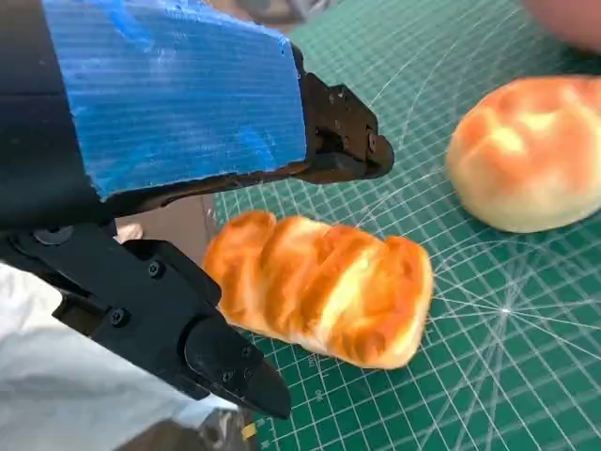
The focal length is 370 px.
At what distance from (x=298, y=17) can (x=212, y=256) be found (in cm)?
112.9

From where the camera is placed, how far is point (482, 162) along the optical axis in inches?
6.30

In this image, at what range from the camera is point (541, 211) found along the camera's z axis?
0.503 feet

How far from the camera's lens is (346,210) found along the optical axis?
226mm

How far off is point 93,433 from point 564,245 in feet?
2.455

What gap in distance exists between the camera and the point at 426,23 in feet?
0.988

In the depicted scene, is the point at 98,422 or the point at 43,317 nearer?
the point at 43,317

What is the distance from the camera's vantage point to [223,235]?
187 mm

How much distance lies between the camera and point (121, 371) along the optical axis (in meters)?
0.572

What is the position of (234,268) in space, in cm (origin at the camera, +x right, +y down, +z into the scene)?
(-3.0, 1.9, 17.1)

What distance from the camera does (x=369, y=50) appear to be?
0.312 metres

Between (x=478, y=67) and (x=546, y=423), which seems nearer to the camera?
(x=546, y=423)

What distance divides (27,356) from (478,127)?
562mm

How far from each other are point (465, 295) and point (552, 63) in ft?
0.539

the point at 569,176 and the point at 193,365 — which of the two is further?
the point at 569,176

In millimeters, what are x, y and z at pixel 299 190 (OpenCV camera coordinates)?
(0, -26, 252)

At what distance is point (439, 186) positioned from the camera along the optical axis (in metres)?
0.209
